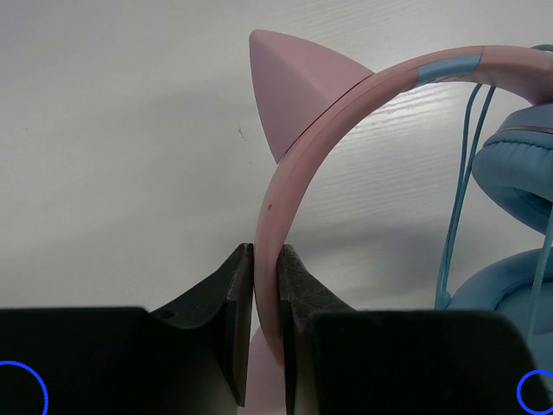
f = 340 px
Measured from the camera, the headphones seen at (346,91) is 0.114 m away.
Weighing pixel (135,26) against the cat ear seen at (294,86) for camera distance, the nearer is the cat ear seen at (294,86).
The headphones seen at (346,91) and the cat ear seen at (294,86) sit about 0.019 m from each other.
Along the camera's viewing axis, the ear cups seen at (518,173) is 0.126 m out.
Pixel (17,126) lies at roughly 0.302 m from the camera.
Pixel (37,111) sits 0.302 m from the camera.
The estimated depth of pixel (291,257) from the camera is 0.122 m.
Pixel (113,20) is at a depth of 0.304 m.
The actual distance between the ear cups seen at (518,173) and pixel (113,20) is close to 0.339 m.
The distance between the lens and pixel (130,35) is 0.301 m.
